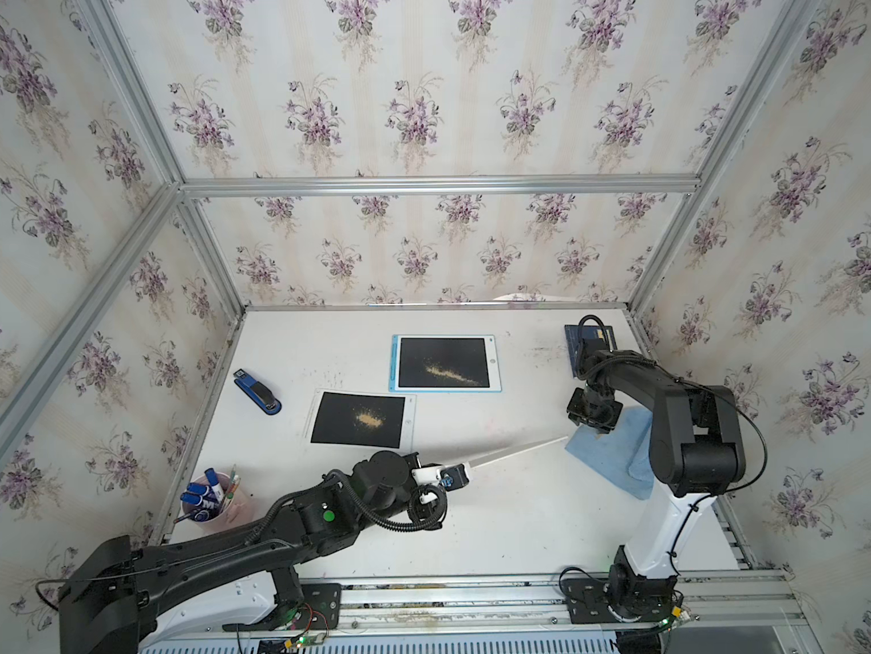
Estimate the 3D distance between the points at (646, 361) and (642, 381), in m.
0.052
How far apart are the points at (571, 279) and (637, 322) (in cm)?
25.3
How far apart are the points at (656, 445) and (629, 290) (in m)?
0.820
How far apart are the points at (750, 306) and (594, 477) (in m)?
0.485
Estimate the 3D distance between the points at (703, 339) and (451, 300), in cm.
66.0
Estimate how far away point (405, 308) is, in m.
1.276
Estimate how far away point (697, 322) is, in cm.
103.3
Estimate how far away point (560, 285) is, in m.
1.247
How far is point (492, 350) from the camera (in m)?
1.134
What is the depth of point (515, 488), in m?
0.897
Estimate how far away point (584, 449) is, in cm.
95.1
